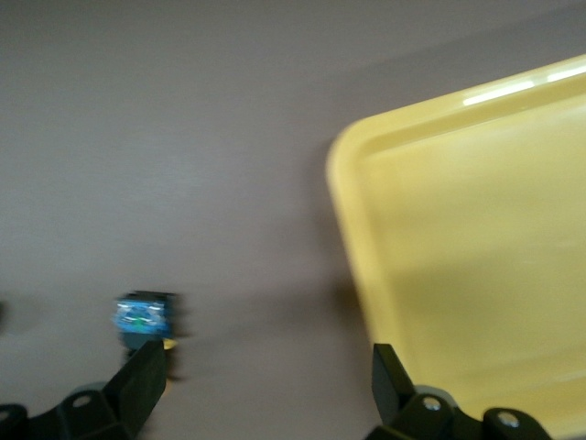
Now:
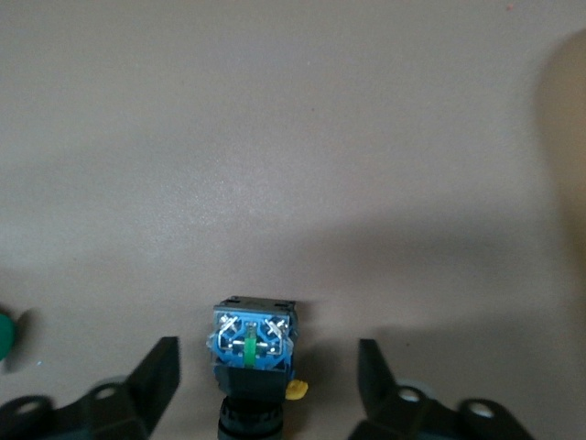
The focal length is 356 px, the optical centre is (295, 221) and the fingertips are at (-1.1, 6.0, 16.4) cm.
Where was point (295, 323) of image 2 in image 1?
[169, 307]
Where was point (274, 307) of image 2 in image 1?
[155, 298]
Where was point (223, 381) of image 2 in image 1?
[121, 339]
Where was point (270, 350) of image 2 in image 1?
[151, 322]
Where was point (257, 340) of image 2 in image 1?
[142, 317]
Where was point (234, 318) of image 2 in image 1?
[128, 305]
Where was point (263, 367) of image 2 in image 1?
[146, 331]
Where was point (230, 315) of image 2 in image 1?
[125, 304]
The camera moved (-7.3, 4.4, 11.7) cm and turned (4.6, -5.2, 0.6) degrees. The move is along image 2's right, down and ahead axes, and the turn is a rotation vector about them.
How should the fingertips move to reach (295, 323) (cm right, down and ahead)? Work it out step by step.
In image 1: (169, 307)
Lens distortion: small
With the camera's turn undone = (169, 307) rotated by (-4.6, 5.2, -0.6) degrees = (203, 336)
Parallax in x = 203 - 295 = -92 px
Pixels from centre = 203 - 295 = -92 px
Depth = (focal length * move right - pixels from centre * move ahead) / parallax = (356 * (-7.3) - (-92) * 11.7) / (-92) = (-2598.8 - (-1076.4)) / (-92) = -1522.4 / (-92) = 16.5 cm
Right of the camera = (x - centre x) * depth / focal length = (295 - 295) * 16.5 / 356 = 0.0 cm
Down from the camera = (y - centre y) * depth / focal length = (323 - 221) * 16.5 / 356 = 4.7 cm
From the fingertips = (right, down, depth) - fingertips = (0.0, 4.7, 16.5) - (-1.1, 6.0, 16.4) = (1.1, -1.3, 0.1) cm
Would the fingertips close on that exact spot? maybe
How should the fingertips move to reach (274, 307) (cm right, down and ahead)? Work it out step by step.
In image 1: (155, 298)
Lens distortion: small
With the camera's turn undone = (155, 298) rotated by (-4.6, 5.2, -0.6) degrees = (190, 327)
Parallax in x = 190 - 274 = -84 px
Pixels from centre = 190 - 295 = -105 px
Depth = (focal length * move right - pixels from centre * move ahead) / parallax = (356 * (-7.3) - (-105) * 11.7) / (-84) = (-2598.8 - (-1228.5)) / (-84) = -1370.3 / (-84) = 16.3 cm
Right of the camera = (x - centre x) * depth / focal length = (274 - 295) * 16.3 / 356 = -1.0 cm
Down from the camera = (y - centre y) * depth / focal length = (307 - 221) * 16.3 / 356 = 3.9 cm
From the fingertips = (right, down, depth) - fingertips = (-1.0, 3.9, 16.3) - (-1.1, 6.0, 16.4) = (0.1, -2.1, -0.1) cm
Would the fingertips close on that exact spot? no
